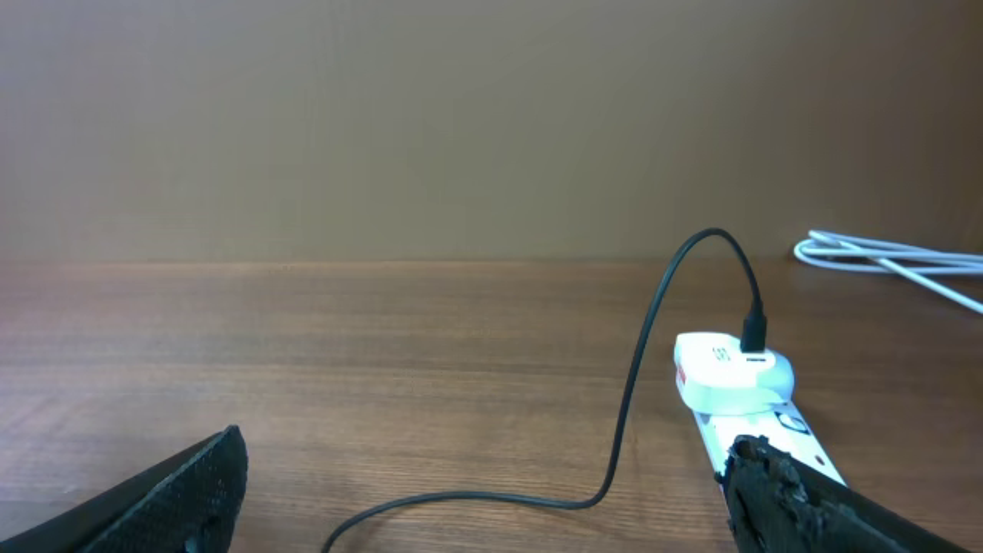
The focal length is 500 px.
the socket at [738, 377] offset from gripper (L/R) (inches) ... 6.4 to the right
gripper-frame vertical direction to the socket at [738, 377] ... down
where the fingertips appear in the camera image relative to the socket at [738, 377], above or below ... below
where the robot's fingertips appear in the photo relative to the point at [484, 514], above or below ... above
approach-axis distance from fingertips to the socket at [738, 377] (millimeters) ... 196
